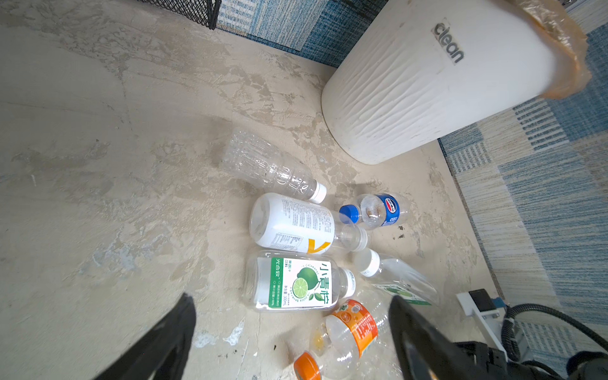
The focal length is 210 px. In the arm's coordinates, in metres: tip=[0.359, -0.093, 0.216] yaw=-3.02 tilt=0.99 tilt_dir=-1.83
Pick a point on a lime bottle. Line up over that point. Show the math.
Lime bottle: at (290, 281)
Spot straight below the gripper: (213, 293)
Gap right in the picture ≈ 0.082 m
Gap up in the picture ≈ 0.013 m
Picture right, in the arm's axes = (cos(yaw), sin(yaw)) = (cos(-3.02), sin(-3.02)) = (-0.993, -0.121)
Picture up, in the arm's axes = (-sin(yaw), cos(yaw)) = (0.121, -0.993)
Move = gap right × picture right + gap up × picture up = 0.082 × (-0.993, -0.121) + 0.013 × (0.121, -0.993) = (-0.080, -0.023) m
Target = tip + move = (0.359, -0.093) + (-0.080, -0.023) = (0.279, -0.116) m
Length of the move = √((-0.080)² + (-0.023)²) = 0.083 m
Lined up before moving (within 0.02 m)? 0.083 ≥ 0.02, so no
